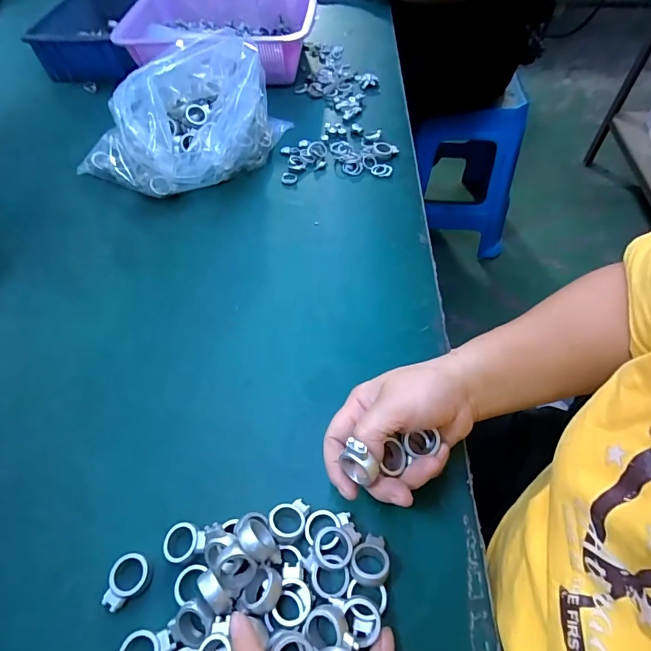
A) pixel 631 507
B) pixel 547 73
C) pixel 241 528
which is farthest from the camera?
pixel 547 73

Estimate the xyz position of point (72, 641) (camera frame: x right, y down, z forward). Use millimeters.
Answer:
(-164, 205, 269)

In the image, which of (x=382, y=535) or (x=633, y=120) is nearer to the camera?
(x=382, y=535)

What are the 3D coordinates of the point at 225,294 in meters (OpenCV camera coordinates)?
(-0.105, -0.032, 0.435)

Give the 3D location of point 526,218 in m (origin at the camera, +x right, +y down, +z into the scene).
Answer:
(0.724, -0.387, 1.493)

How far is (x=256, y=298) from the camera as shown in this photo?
43.4 cm

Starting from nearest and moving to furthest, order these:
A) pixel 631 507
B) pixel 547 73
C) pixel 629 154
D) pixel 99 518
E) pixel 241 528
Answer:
pixel 631 507 → pixel 241 528 → pixel 99 518 → pixel 629 154 → pixel 547 73

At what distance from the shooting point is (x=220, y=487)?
1.043 ft

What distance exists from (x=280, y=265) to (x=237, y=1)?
2.031ft

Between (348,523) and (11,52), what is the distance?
1.06m

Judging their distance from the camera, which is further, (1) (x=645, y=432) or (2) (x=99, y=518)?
(2) (x=99, y=518)

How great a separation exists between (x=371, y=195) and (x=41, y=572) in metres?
0.49

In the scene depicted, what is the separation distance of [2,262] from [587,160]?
1865mm

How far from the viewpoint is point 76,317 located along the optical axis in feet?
1.36

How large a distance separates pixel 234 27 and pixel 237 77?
0.985 feet

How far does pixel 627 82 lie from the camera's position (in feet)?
4.54

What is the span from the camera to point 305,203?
0.53 meters

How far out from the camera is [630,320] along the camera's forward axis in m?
0.30

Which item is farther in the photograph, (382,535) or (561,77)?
(561,77)

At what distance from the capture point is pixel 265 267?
0.46 metres

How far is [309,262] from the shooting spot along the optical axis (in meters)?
0.47

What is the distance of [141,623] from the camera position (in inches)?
10.63

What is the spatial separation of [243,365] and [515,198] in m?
1.47
